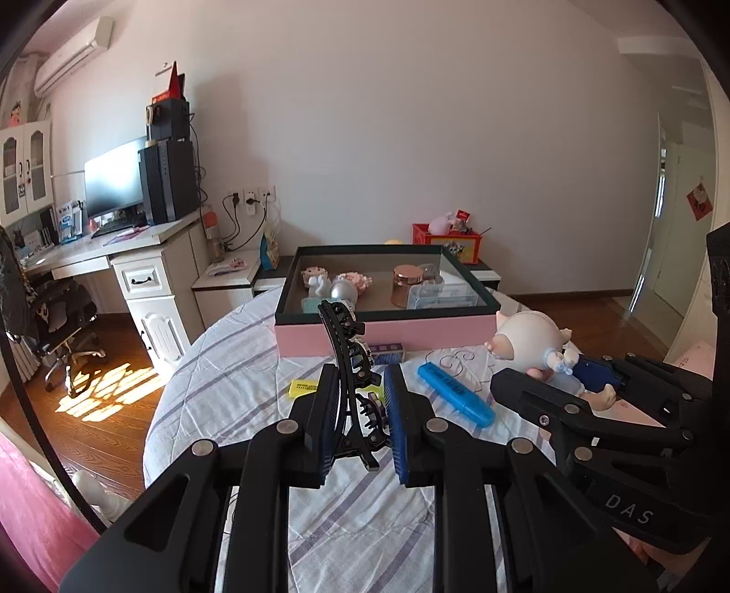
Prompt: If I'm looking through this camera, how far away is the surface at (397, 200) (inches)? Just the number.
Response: 56.7

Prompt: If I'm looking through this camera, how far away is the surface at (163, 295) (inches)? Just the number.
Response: 37.6

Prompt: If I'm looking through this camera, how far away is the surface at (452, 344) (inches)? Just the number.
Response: 13.6

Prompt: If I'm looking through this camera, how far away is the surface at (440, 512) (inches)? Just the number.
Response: 1.9

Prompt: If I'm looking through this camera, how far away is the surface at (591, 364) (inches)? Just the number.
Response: 4.5

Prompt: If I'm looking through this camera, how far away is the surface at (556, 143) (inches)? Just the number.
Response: 51.4

